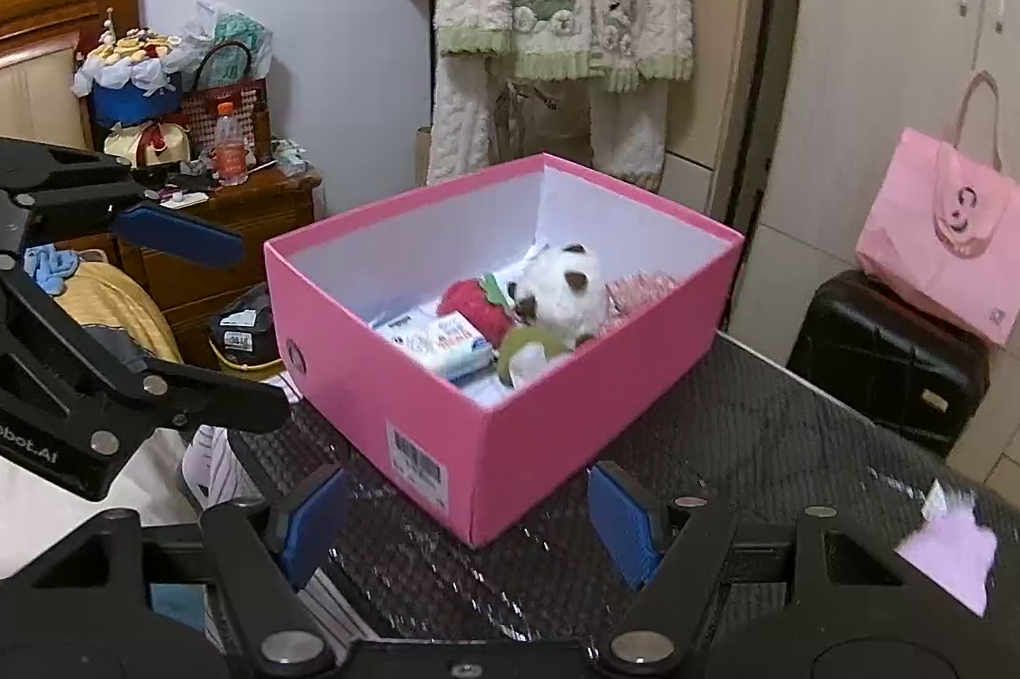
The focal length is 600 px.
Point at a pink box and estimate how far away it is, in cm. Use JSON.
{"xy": [554, 427], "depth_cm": 30.6}
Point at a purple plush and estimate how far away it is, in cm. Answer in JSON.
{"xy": [953, 551], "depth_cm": 24.7}
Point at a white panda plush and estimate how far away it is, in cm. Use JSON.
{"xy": [560, 289], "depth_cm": 43.4}
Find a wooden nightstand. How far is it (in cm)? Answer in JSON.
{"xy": [273, 213], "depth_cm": 116.3}
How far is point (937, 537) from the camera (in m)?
0.26
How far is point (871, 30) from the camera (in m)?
0.74
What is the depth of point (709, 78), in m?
1.14
